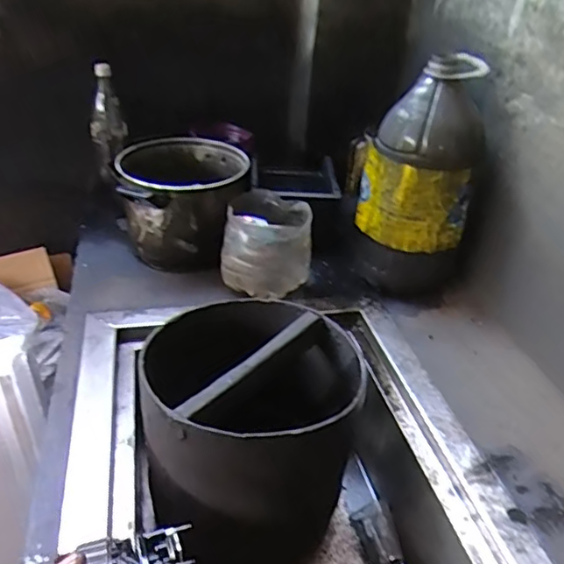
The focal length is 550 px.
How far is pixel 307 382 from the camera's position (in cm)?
85.0

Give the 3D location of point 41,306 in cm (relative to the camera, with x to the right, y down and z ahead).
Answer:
(-61.1, 6.3, 140.4)

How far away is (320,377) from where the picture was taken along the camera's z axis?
875 mm

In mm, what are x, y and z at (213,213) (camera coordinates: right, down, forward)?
(-125, -125, 1007)

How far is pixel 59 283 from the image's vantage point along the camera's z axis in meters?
1.51

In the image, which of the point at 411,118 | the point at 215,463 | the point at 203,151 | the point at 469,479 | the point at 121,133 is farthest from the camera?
the point at 121,133

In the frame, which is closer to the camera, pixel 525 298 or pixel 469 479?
pixel 469 479

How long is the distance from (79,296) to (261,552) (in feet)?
1.81

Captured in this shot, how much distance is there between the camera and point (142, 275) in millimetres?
1054

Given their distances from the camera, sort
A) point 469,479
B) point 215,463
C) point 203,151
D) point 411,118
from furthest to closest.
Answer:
point 203,151 > point 411,118 > point 469,479 > point 215,463

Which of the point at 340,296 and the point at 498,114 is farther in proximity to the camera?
the point at 340,296

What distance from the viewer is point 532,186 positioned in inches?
34.70

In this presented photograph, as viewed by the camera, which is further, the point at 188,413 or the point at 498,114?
the point at 498,114

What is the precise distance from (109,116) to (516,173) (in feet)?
3.06

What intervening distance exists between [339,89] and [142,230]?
602 millimetres

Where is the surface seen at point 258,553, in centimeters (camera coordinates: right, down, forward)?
(-3.3, 38.3, 78.0)

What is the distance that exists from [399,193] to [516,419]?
0.40m

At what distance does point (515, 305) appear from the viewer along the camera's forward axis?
3.099ft

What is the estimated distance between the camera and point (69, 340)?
0.90 metres

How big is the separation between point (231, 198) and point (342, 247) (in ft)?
1.09

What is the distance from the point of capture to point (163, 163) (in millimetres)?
1145

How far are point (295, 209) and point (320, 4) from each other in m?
0.51

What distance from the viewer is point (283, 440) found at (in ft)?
2.08
